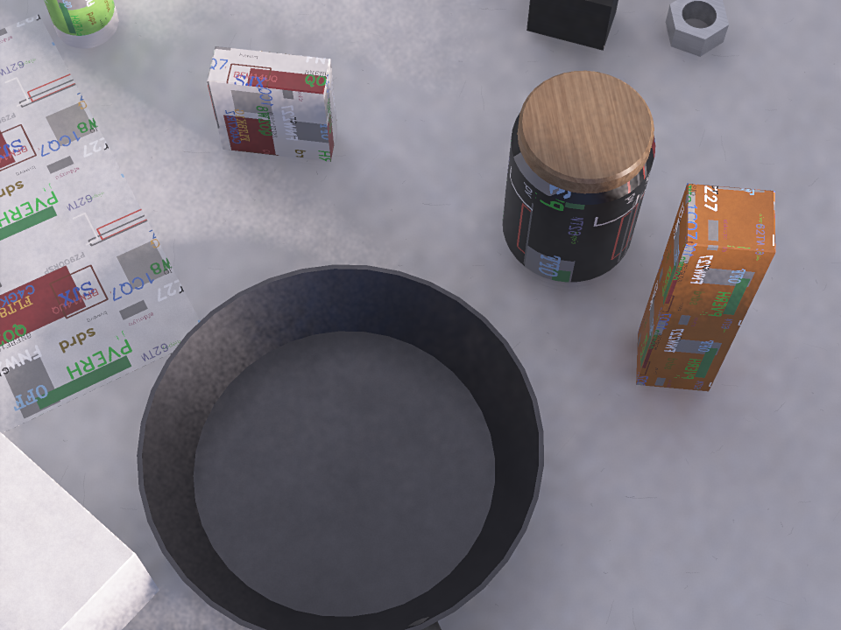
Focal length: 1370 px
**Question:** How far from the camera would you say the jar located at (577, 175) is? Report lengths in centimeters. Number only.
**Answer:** 79.6

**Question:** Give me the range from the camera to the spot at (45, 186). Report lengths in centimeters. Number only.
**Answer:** 93.9

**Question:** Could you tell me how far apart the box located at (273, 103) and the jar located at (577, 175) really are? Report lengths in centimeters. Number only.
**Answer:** 21.8

